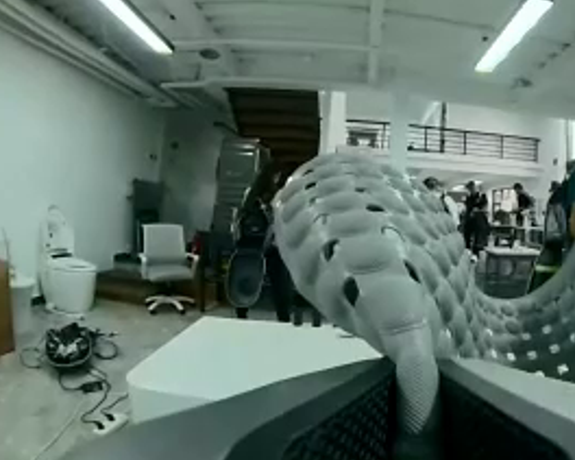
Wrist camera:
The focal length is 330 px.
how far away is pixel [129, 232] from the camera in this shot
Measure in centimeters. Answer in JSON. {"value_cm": 498.2}
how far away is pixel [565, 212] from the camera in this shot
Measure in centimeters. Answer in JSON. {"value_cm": 124.7}
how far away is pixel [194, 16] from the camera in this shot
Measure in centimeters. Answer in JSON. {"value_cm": 286.3}
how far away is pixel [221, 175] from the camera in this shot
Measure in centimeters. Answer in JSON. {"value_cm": 437.4}
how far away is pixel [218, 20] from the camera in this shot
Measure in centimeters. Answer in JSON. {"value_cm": 304.9}
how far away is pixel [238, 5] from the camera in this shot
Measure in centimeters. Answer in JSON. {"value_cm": 273.9}
